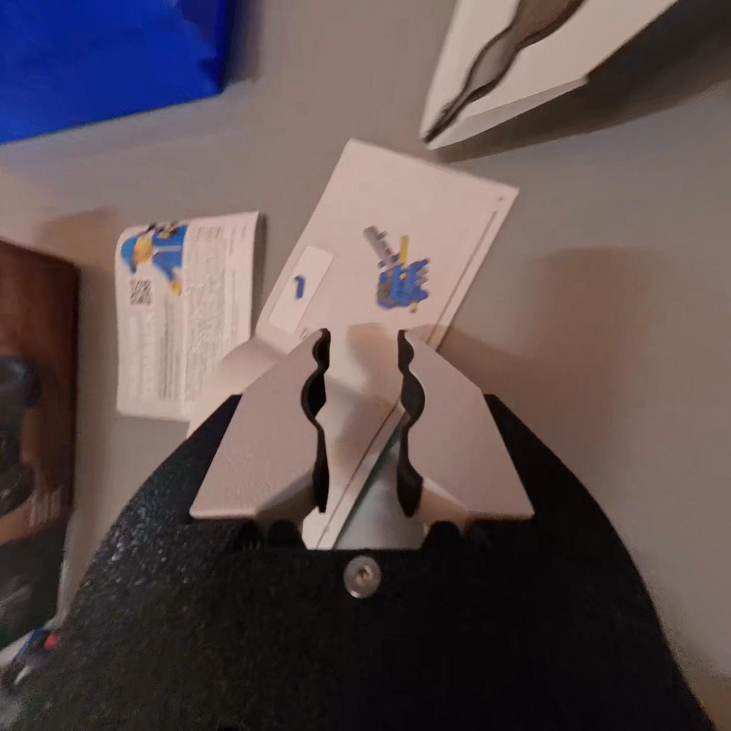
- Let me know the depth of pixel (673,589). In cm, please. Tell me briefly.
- The distance from the camera to pixel (673,589) is 13.6 centimeters.
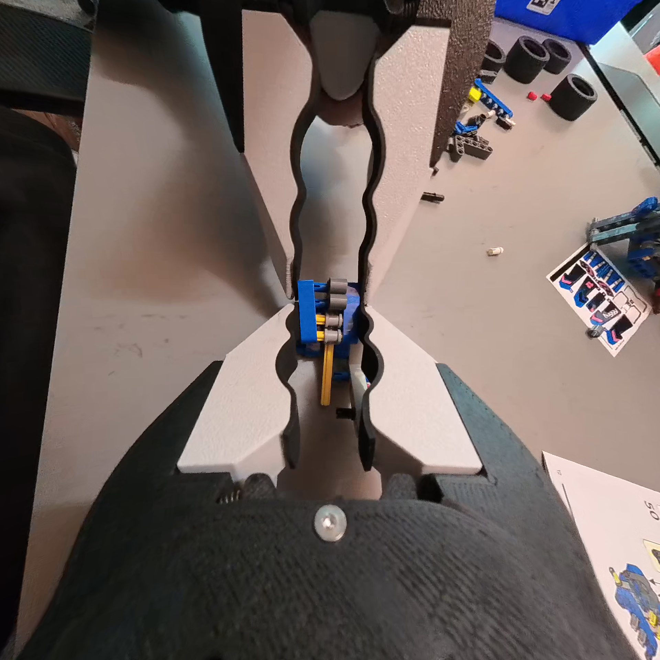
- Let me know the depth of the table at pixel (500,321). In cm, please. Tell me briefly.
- The distance from the camera to the table at pixel (500,321) is 19.9 centimeters.
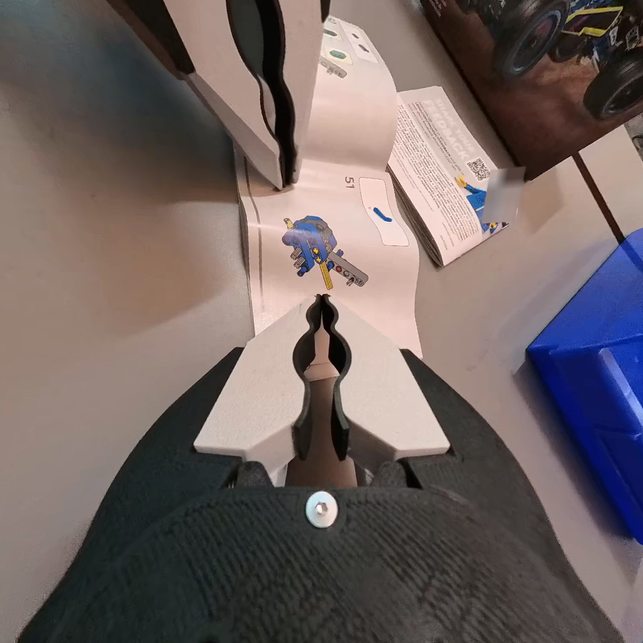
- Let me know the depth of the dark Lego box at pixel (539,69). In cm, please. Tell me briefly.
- The distance from the camera to the dark Lego box at pixel (539,69) is 21.0 centimeters.
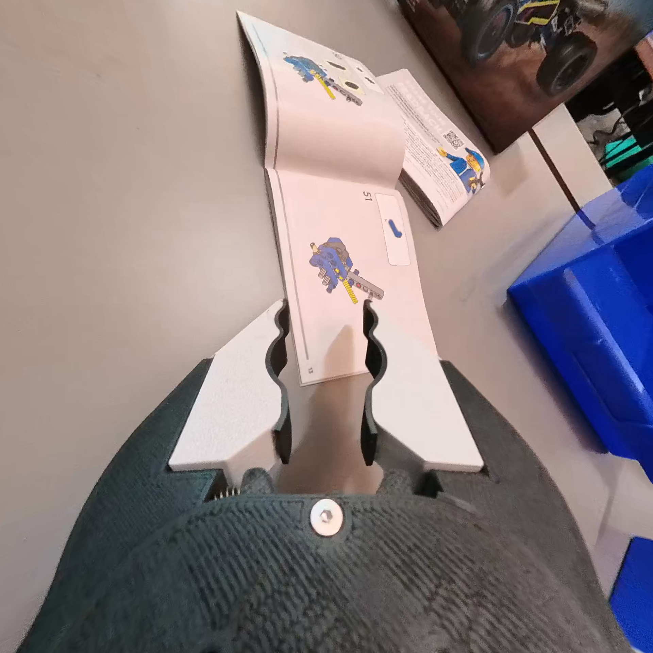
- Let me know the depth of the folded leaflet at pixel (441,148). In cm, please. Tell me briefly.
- The distance from the camera to the folded leaflet at pixel (441,148) is 24.6 centimeters.
